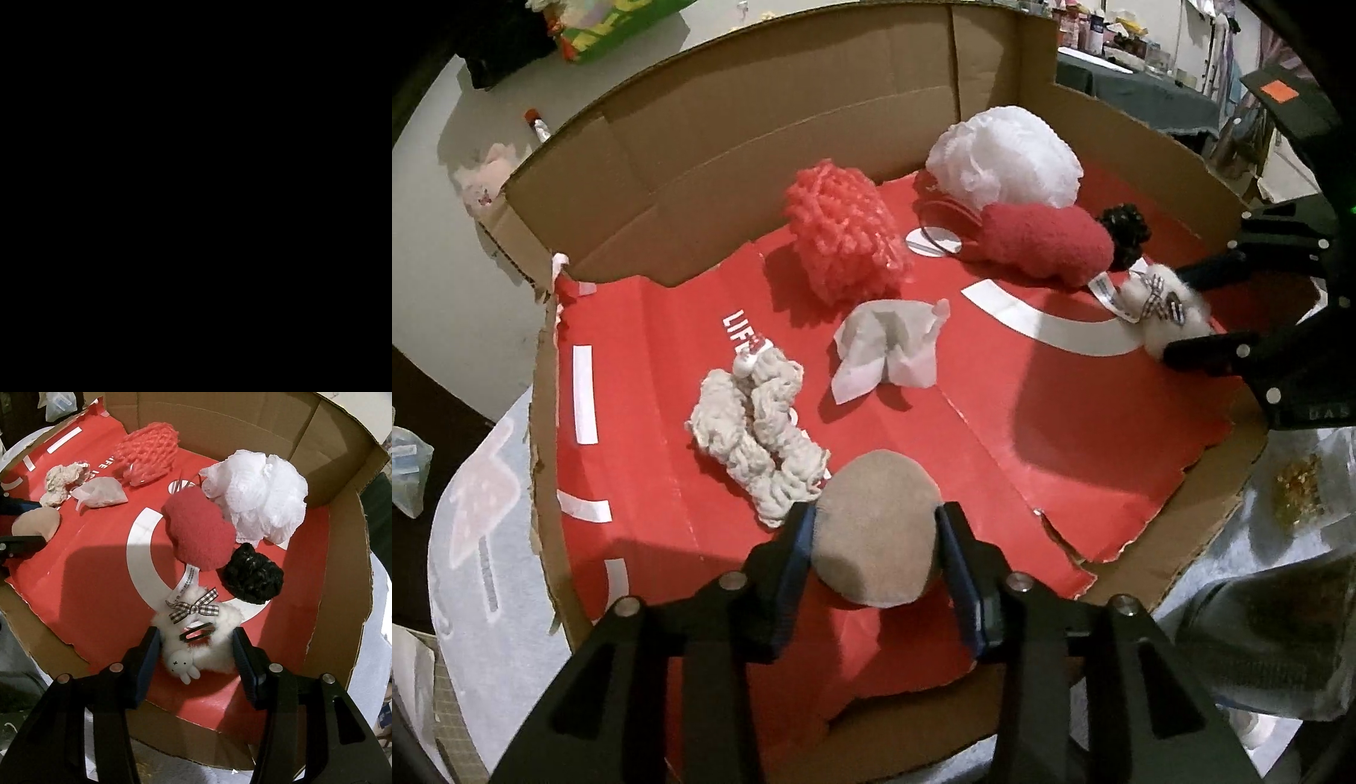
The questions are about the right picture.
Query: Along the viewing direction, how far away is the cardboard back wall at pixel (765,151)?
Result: ~16.6 cm.
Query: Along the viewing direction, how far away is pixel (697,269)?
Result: ~20.5 cm.
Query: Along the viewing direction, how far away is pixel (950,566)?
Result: ~9.5 cm.
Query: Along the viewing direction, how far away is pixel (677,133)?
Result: ~12.9 cm.
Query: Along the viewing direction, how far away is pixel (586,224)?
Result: ~13.5 cm.
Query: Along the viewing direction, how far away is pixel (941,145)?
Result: ~18.5 cm.
